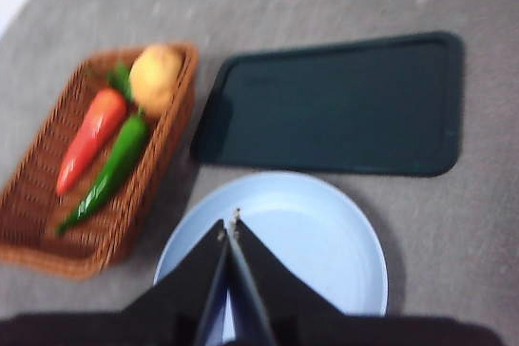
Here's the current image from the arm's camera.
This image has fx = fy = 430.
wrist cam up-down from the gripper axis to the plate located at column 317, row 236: Down by 0.134 m
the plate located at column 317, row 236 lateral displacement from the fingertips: Right by 0.077 m
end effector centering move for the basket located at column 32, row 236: Left by 0.211 m, down by 0.185 m
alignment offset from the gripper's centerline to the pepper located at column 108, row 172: Left by 0.129 m, down by 0.119 m
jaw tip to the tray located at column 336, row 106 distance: 0.322 m
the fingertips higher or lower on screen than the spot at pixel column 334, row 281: Higher
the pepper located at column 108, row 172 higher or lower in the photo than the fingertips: Higher
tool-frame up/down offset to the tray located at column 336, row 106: Down by 0.045 m
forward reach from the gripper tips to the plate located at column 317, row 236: 0.204 m
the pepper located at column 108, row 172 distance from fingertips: 0.353 m
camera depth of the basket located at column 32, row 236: 0.465 m
